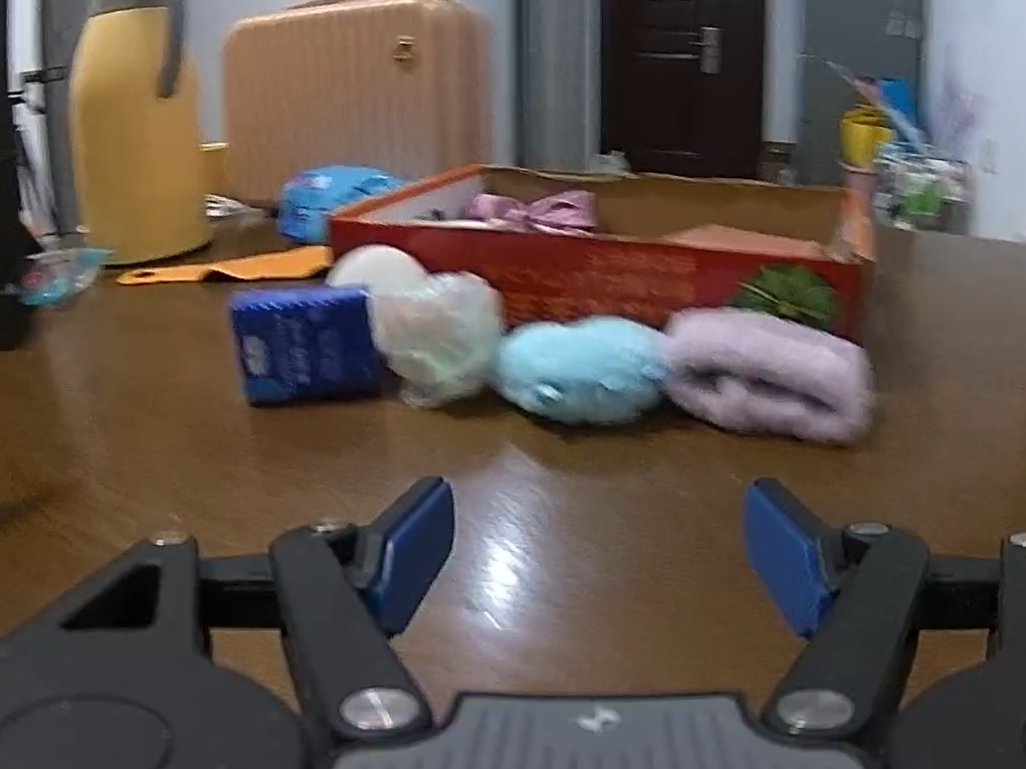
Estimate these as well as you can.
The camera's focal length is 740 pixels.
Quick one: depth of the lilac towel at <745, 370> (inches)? 13.0 in
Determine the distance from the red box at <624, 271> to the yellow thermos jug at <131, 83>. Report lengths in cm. 51.4 cm
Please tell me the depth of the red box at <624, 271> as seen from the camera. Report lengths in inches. 15.4 in
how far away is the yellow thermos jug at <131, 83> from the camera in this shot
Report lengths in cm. 55.9 cm
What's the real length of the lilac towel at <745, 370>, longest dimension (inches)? 3.8 in
